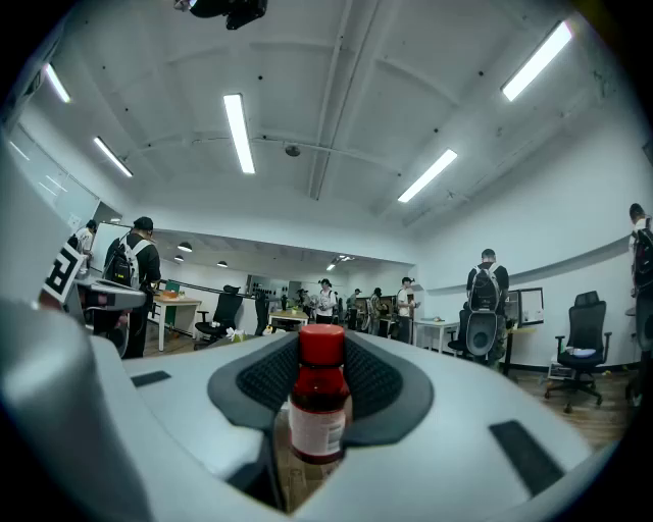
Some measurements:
Question: The spot at pixel (396, 176) is how far from the spot at pixel (228, 221) (feet)? No need to be exact.
Answer: ~12 feet

Question: Farther one, the spot at pixel (187, 247) or the spot at pixel (317, 132)?
Answer: The spot at pixel (187, 247)

Question: Where along the depth axis is the spot at pixel (228, 221), counting from the camera (feet)? No need to be exact.
Answer: ~10 feet

Question: Compute the norm of the vector from the spot at pixel (431, 211) to the spot at pixel (216, 318). I need it in feet. No need to be exact.
Answer: ~16 feet

